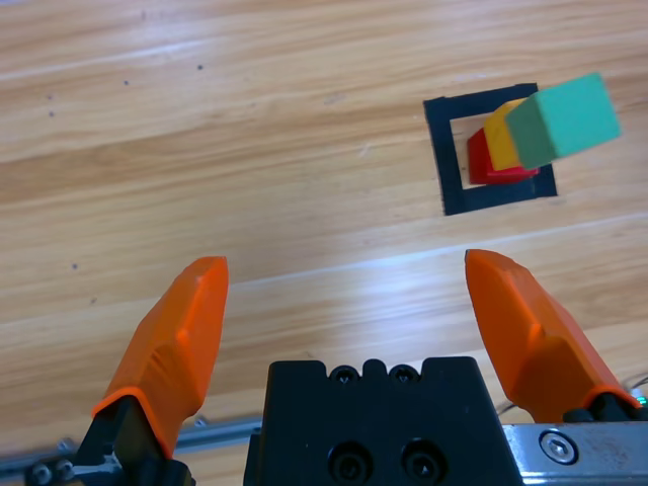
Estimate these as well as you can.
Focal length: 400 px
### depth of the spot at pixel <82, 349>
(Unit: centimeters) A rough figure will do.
Roughly 34 centimeters.

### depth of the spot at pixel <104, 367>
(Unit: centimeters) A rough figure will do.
Roughly 34 centimeters.

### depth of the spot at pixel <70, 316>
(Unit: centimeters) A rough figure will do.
Roughly 34 centimeters.

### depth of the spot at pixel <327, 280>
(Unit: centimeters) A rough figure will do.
Roughly 35 centimeters.

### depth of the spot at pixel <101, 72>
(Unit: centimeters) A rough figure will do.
Roughly 35 centimeters.

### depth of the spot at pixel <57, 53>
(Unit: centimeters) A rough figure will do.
Roughly 35 centimeters.

